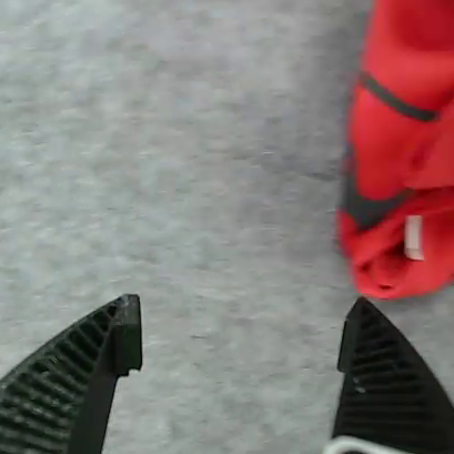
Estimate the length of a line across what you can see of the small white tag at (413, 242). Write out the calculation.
Real span ≈ 1.8 cm
Edges: (412, 215), (414, 260)
Span in the image = √((414 − 412)² + (260 − 215)²) = 45 px
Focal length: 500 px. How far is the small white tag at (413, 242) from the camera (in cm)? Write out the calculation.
Depth = focal length × real span / span in the image = 500 × 1.8 / 45 = 20.0 cm
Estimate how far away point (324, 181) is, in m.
0.225
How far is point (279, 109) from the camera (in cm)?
22.2
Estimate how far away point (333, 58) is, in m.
0.222
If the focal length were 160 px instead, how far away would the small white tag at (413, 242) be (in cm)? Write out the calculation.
Depth = focal length × real span / span in the image = 160 × 1.8 / 45 = 6.4 cm
